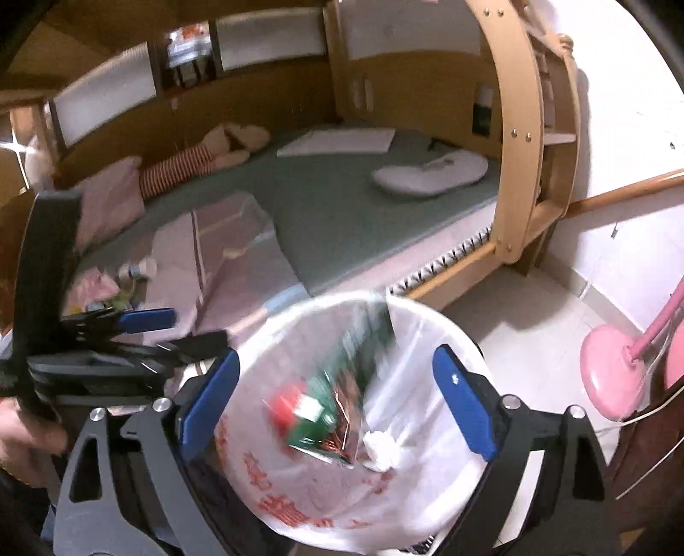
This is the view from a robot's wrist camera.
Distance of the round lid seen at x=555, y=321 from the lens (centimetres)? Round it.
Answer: This image doesn't seem to have a round lid in it.
bin visible?
Answer: Yes.
is there a crumpled white tissue here
Answer: Yes.
what is distance of the floor seen at x=526, y=325 to the camera
I need it in centimetres. Round it.
Answer: 73 cm.
